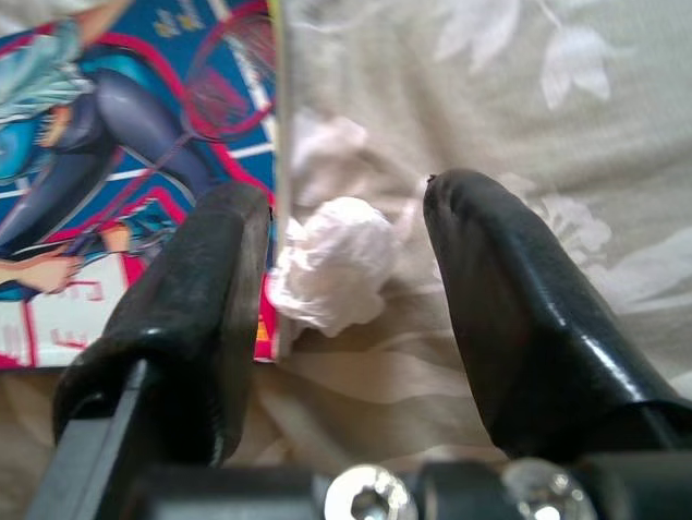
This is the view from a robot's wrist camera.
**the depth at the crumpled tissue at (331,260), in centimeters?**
It's roughly 11.9 centimeters from the lens.

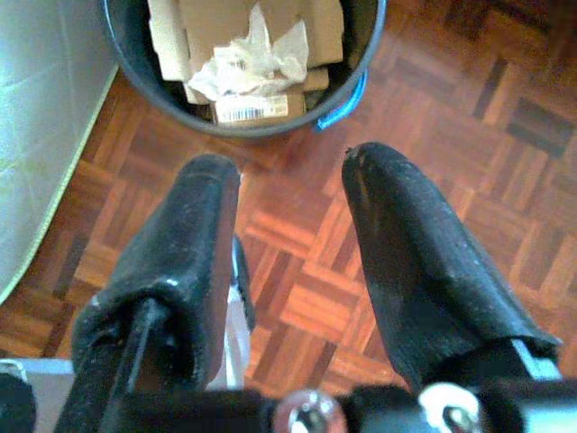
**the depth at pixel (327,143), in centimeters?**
It's roughly 68.7 centimeters from the lens.

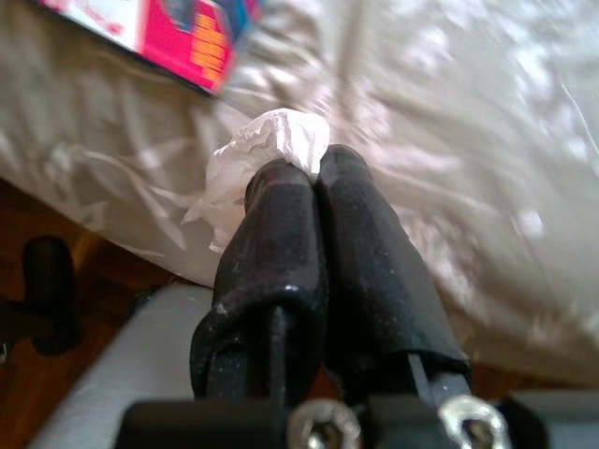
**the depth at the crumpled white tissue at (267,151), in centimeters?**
It's roughly 9.6 centimeters from the lens.

